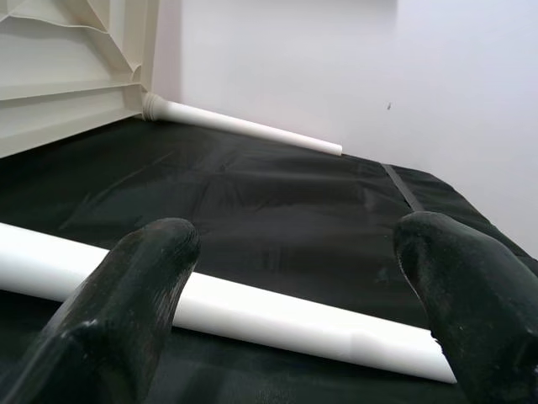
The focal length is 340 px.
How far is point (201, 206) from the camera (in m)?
0.321
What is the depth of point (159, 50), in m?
0.643
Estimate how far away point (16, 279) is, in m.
0.170
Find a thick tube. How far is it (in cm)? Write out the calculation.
Pixel: (157, 108)
Edge pixels: (143, 105), (311, 137)
Apparent size = sqrt((311 - 143)^2 + (137 - 105)^2) = 171 px
Physical size ≈ 30.8 cm
Depth = focal length * physical size / apparent size = 340 * 30.8 / 171 = 61.2 cm
